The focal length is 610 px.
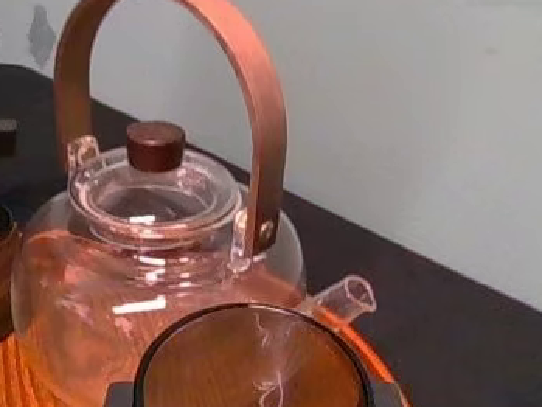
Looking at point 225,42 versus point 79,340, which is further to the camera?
point 79,340

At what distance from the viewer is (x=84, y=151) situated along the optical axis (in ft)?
0.97

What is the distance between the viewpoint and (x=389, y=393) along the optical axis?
173mm

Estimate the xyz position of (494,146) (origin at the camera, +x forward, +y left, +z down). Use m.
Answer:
(0.390, -0.138, -0.035)

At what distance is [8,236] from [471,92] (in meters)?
0.28

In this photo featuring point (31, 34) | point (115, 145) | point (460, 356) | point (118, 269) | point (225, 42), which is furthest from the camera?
point (31, 34)

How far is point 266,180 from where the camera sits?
0.23m

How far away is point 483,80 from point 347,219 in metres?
0.15

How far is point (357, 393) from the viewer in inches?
6.91

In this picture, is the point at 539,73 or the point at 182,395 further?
the point at 539,73

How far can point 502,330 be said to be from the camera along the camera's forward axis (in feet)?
1.20

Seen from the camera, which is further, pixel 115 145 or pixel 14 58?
pixel 14 58

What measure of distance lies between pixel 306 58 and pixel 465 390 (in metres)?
0.27

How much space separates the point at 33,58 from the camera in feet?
2.50

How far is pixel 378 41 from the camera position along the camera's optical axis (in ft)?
1.39

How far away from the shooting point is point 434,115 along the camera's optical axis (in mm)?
412

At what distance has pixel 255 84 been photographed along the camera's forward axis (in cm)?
22.0

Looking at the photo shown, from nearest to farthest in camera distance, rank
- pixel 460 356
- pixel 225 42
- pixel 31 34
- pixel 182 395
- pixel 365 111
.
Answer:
1. pixel 182 395
2. pixel 225 42
3. pixel 460 356
4. pixel 365 111
5. pixel 31 34

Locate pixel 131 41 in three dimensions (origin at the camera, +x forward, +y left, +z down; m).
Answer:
(0.611, 0.141, -0.163)

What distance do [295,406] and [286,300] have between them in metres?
0.07

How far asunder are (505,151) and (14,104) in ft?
1.65

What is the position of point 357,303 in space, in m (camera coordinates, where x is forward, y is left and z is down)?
(0.233, -0.032, 0.038)

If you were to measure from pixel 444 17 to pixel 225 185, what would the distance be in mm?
196
